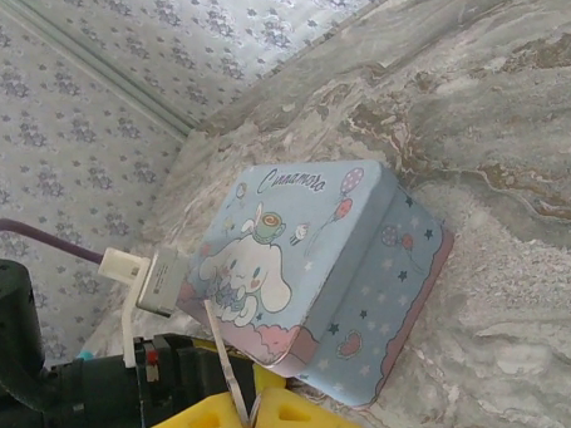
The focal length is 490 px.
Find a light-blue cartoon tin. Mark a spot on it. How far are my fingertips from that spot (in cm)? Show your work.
Where the fingertips would meet: pixel (248, 420), depth ≈ 9.4 cm
Light-blue cartoon tin: pixel (318, 262), depth ≈ 26.6 cm
Forward = object depth − fingertip depth = 26.6 − 9.4 = 17.2 cm
Right of the fingertips ≈ 3.9 cm
Down from the fingertips ≈ -2.0 cm
Straight-line distance = √(forward² + right² + down²) = √(17.2² + 3.9² + (-2.0)²) = 17.7 cm
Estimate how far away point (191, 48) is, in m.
0.787
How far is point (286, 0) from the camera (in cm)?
64.6
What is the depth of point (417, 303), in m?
0.290
